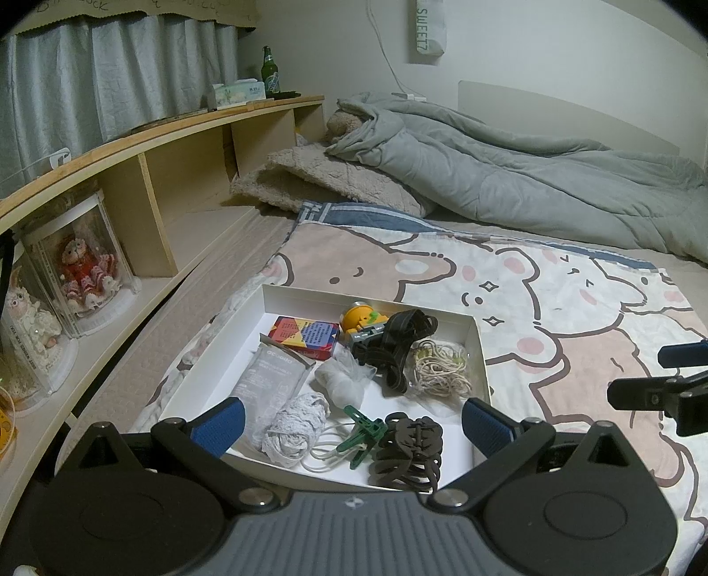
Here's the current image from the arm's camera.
Measured in 3D, the distance from the surface at <573, 380> to the surface at <446, 388> is 0.21 m.
Measured in 3D, the distance from the surface at <327, 102> to the surface at <264, 322> is 1.14 m.
Measured in 3D, the distance from the surface at <584, 190> to the surface at <321, 349> is 0.91 m.
From the camera's viewpoint, the closer of the surface at <584, 190> and the surface at <264, 322> is the surface at <264, 322>.
